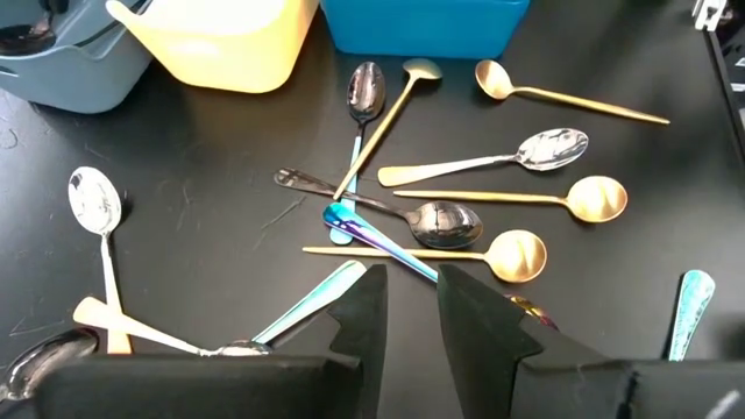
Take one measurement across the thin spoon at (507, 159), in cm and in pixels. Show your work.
Real size ≈ 16.3 cm
Edges: (388, 186), (588, 141)
Apparent size = √((588 − 388)² + (186 − 141)²) = 205 px
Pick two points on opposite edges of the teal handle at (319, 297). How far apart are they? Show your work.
Real size ≈ 8.8 cm
Edges: (265, 343), (361, 263)
Apparent size = √((361 − 265)² + (343 − 263)²) = 125 px
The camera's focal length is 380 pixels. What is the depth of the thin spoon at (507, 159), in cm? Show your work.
Distance from the camera = focal length × real size / apparent size = 380 × 16.3 / 205 = 30.2 cm
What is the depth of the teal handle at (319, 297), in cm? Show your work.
Distance from the camera = focal length × real size / apparent size = 380 × 8.8 / 125 = 26.8 cm
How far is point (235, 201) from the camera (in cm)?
30.8
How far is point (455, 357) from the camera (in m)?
0.09
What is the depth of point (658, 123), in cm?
33.0
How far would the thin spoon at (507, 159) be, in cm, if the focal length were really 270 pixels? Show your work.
Distance from the camera = focal length × real size / apparent size = 270 × 16.3 / 205 = 21.5 cm
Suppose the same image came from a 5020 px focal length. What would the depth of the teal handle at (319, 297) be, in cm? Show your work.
Distance from the camera = focal length × real size / apparent size = 5020 × 8.8 / 125 = 353.4 cm
